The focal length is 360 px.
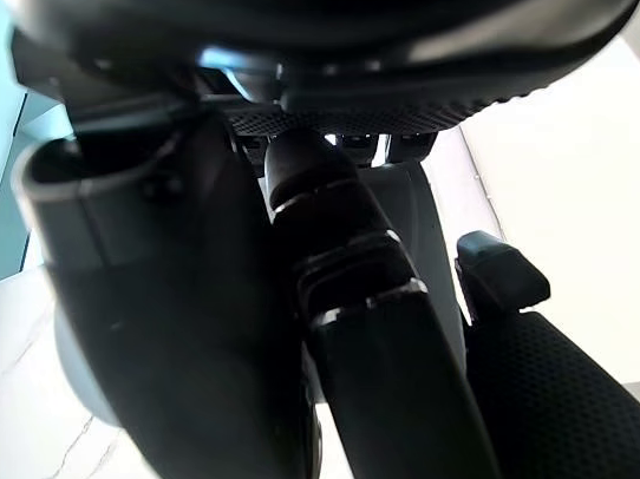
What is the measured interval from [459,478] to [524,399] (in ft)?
0.132

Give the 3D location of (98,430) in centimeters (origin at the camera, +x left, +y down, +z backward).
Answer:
(48.8, 42.1, -79.9)

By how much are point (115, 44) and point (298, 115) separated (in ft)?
0.133

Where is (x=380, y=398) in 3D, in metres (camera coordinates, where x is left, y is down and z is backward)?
(-0.013, 0.033, -0.074)

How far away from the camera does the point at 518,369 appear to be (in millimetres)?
97

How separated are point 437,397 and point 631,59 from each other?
22.4 centimetres

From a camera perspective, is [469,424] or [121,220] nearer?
[121,220]

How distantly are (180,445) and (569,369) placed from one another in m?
0.098

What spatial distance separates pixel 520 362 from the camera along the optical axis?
0.325 ft

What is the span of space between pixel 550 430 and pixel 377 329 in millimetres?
67

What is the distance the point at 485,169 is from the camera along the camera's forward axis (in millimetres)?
658

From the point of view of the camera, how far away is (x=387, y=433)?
0.074 metres

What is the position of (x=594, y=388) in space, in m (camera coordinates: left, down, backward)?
(-0.081, 0.044, -0.101)

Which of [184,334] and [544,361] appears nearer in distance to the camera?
[184,334]

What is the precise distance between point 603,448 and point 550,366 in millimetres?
23

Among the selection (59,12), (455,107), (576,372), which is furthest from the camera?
(576,372)

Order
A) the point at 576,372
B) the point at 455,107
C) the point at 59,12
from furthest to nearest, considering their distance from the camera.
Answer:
the point at 576,372, the point at 455,107, the point at 59,12

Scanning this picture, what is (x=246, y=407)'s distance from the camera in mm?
61

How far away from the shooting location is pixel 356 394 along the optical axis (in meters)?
0.075

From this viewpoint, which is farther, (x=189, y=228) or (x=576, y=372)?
(x=576, y=372)

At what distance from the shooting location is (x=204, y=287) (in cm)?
5.5

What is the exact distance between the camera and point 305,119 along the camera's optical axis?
0.084 m

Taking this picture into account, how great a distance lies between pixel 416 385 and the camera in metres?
0.074
